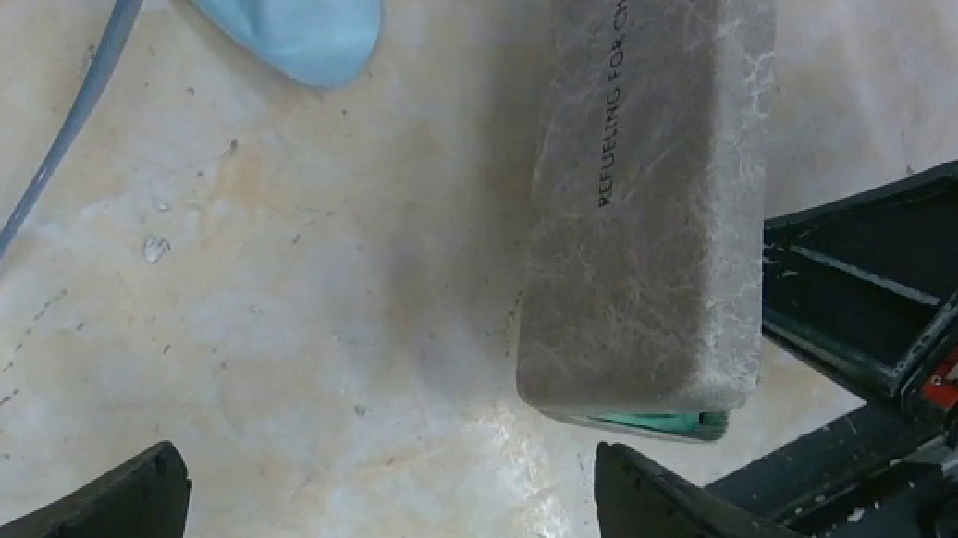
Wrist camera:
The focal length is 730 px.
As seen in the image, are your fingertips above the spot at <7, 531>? Yes.
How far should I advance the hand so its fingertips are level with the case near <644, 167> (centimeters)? Approx. 6.1 cm.
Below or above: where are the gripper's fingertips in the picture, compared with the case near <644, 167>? In the picture, the gripper's fingertips are below the case near <644, 167>.
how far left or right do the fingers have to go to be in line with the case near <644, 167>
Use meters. It's 0.057 m right.
